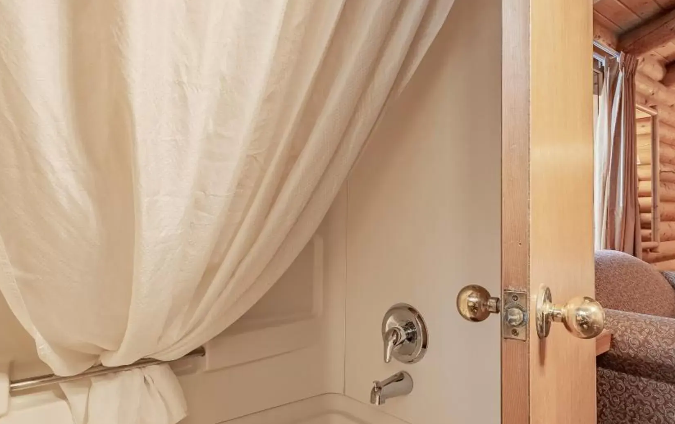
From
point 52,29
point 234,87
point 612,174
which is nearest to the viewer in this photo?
point 52,29

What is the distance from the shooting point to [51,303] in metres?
0.81

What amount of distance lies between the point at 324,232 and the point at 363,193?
0.19 meters

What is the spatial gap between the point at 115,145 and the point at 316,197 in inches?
17.4

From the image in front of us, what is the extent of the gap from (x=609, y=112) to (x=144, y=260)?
12.6 feet

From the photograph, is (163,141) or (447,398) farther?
(447,398)

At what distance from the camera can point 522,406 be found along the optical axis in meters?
0.60

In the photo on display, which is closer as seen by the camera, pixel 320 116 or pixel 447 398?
pixel 320 116

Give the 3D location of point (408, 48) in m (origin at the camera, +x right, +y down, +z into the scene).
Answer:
(0.15, -0.35, 1.03)

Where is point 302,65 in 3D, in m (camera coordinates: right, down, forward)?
(-0.06, -0.26, 0.86)

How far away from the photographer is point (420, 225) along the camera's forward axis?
121 centimetres

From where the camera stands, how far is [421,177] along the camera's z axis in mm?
1207

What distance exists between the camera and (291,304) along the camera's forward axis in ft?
4.57

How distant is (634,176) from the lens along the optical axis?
3738mm

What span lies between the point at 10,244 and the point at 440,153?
2.91 feet

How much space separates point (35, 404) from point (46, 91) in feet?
2.12

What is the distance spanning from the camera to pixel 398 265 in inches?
49.4

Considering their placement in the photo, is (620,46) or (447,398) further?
(620,46)

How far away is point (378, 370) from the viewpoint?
50.6 inches

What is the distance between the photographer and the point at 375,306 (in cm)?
131

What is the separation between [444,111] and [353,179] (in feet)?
1.10

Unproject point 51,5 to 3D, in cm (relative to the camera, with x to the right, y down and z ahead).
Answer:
(-37, -27, 62)

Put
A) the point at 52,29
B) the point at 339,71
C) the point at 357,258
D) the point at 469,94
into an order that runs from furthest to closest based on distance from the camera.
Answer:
the point at 357,258, the point at 469,94, the point at 339,71, the point at 52,29
